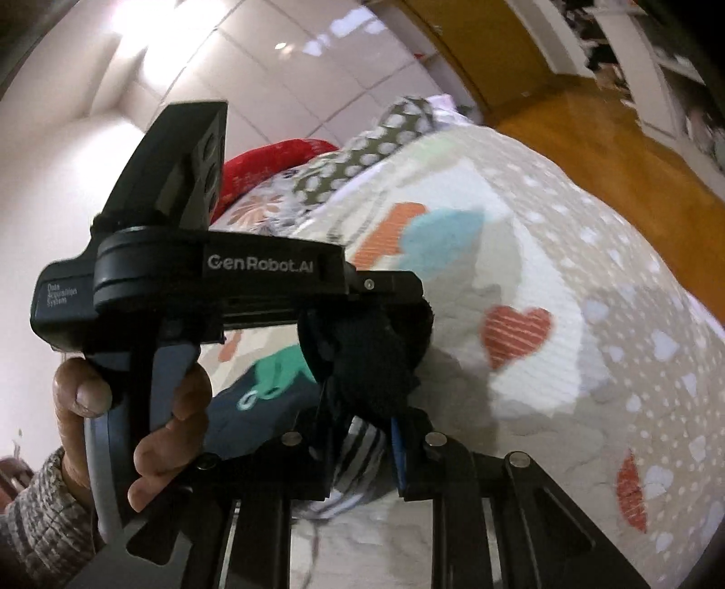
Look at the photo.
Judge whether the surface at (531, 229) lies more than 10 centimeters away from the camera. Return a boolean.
true
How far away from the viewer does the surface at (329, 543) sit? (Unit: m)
Maybe 0.122 meters.
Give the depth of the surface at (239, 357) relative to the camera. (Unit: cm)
The depth is 40.8 centimeters.
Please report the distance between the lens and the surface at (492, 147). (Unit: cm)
About 29.0 centimeters.
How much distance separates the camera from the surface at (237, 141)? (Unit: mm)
Looks like 1849 millimeters.
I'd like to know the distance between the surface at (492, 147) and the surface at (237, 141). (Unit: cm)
My estimate is 229.7 centimeters.
